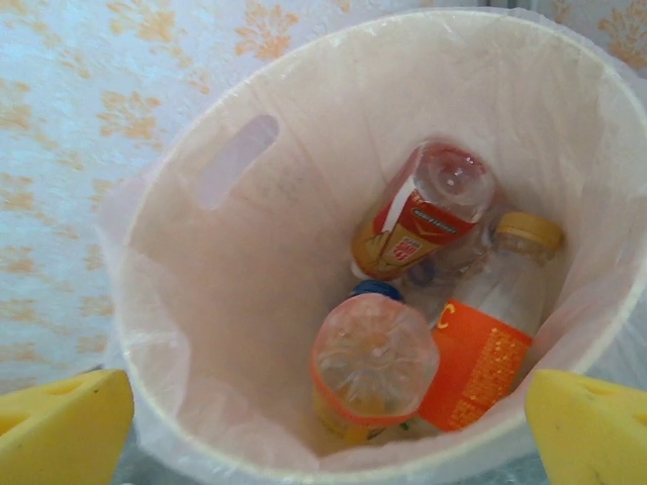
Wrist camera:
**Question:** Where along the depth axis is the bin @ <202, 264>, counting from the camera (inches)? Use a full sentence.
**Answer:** The bin @ <202, 264> lies at roughly 11.2in from the camera.

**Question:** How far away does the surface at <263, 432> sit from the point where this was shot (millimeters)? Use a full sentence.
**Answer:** The depth of the surface at <263, 432> is 147mm.

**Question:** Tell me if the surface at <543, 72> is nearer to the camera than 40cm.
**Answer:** Yes

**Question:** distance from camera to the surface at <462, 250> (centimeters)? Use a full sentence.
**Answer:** The surface at <462, 250> is at a depth of 32.4cm.

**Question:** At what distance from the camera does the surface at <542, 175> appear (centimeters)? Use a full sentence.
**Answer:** Looking through the camera, the surface at <542, 175> is about 25.7cm away.

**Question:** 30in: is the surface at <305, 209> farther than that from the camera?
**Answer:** No

